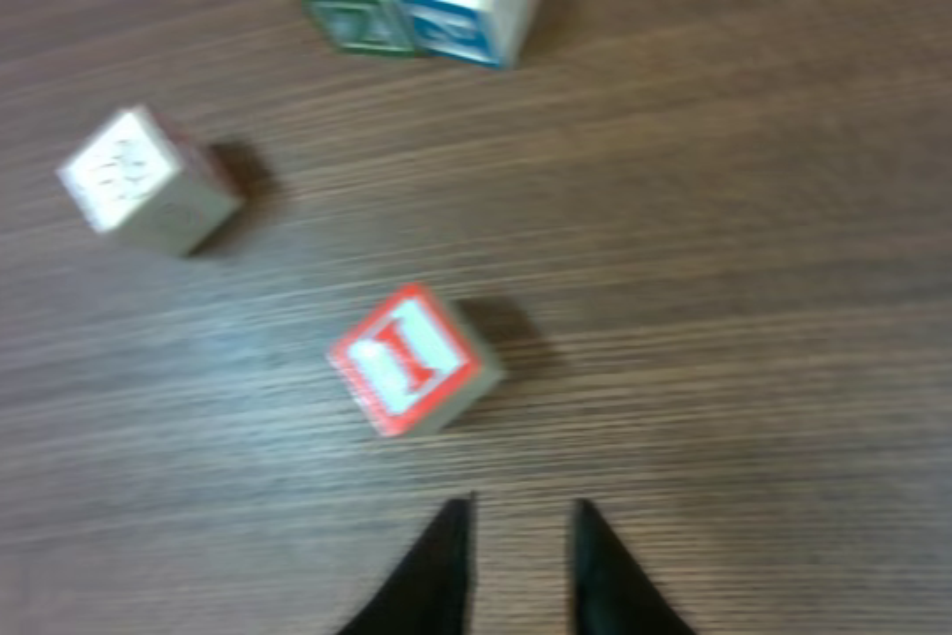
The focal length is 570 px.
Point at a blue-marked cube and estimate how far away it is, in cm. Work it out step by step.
Pixel: (469, 29)
Edge pixels: (415, 33), (526, 33)
Size in the image = 526 - 415 = 111 px
True size ≈ 3.5 cm
Depth = focal length · true size / size in the image = 570 · 3.5 / 111 = 18.0 cm
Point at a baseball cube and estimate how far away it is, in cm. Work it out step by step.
Pixel: (152, 193)
Edge pixels: (104, 233), (192, 144)
Size in the image = √((192 - 104)² + (233 - 144)²) = 125 px
True size ≈ 3.8 cm
Depth = focal length · true size / size in the image = 570 · 3.8 / 125 = 17.3 cm
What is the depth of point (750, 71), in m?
0.17
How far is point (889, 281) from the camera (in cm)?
15.7
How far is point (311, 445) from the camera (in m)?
0.18
